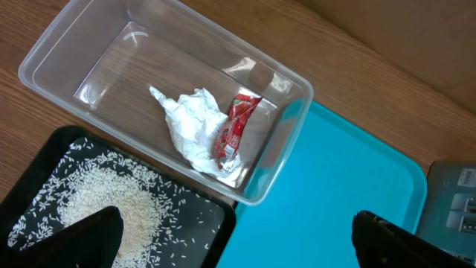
sideways offset the red wrapper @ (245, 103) vs gripper
Use centimetres. Tell me briefly.
Looks like 1.0 cm right.
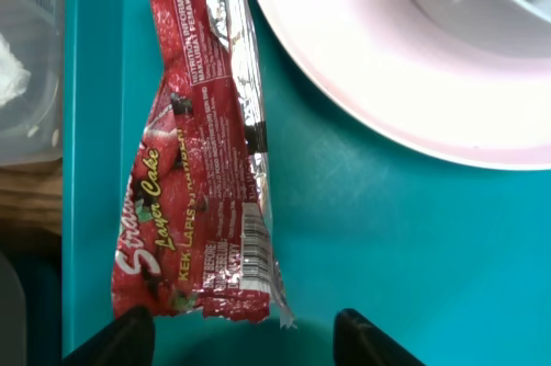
sideways offset the red wrapper vs gripper
Use centimetres. Tell me briefly.
Looks like 1.8 cm left.
